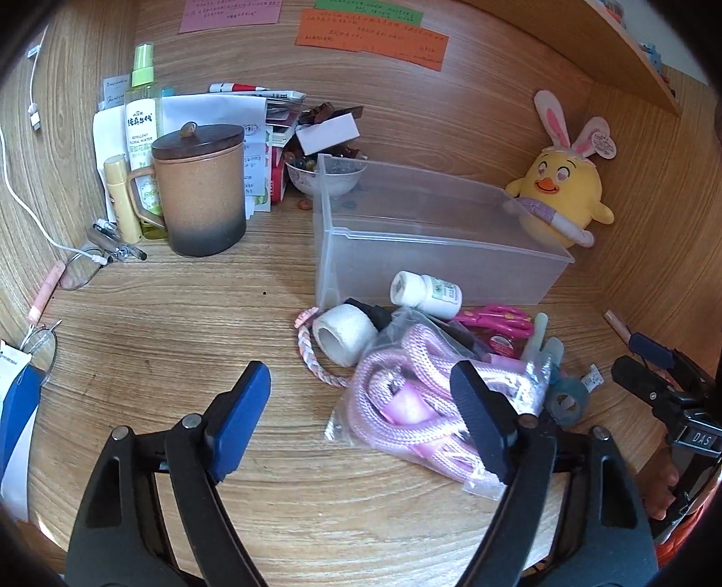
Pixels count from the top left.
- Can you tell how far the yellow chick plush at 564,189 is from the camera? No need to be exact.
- About 32 cm.
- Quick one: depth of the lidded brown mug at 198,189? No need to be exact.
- I'd estimate 19 cm.
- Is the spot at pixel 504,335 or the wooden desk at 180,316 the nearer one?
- The wooden desk at 180,316 sits closer.
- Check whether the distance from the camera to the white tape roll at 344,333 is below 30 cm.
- yes
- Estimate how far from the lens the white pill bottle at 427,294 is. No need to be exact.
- Close to 20 cm.
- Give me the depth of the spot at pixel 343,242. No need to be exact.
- 17 cm, roughly.
